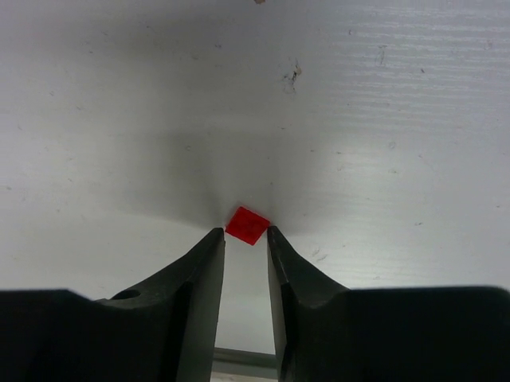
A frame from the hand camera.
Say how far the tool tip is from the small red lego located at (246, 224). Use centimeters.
Roughly 0.4 cm.
